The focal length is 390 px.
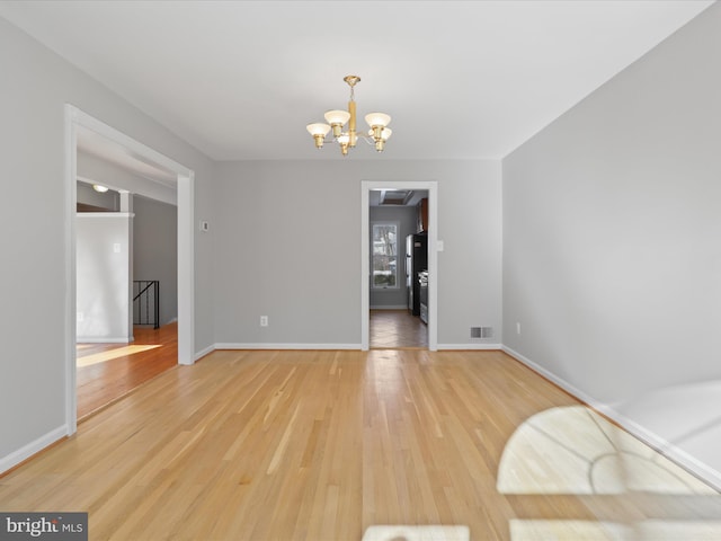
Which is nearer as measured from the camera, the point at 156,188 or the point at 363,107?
the point at 363,107

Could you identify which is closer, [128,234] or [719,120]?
[719,120]

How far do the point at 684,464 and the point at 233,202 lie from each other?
5168 millimetres

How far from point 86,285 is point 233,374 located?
355 centimetres

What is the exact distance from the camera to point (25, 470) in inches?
88.0

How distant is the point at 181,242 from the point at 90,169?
174cm

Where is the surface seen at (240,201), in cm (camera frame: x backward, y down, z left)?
(-537, -94, 163)

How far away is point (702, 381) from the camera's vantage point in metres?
2.20

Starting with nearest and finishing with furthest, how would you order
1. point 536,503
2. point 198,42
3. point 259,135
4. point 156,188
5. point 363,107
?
point 536,503
point 198,42
point 363,107
point 259,135
point 156,188

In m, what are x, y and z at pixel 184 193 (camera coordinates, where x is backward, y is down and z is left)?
(-4.66, -0.91, 2.08)

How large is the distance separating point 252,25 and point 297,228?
314 centimetres

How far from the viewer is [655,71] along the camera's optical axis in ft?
8.30

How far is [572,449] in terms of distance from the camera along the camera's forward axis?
8.16ft

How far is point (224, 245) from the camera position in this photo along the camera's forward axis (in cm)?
537

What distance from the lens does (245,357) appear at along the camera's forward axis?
4926 millimetres

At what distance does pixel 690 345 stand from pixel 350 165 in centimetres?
410

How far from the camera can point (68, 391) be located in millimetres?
2703

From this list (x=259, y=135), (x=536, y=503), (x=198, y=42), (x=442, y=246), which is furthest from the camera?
(x=442, y=246)

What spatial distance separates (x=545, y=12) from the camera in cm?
222

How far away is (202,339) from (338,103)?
3323 mm

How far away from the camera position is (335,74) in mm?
2941

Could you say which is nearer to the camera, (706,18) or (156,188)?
(706,18)

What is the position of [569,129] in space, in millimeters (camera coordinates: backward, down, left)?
(-3582, -1284, -1898)
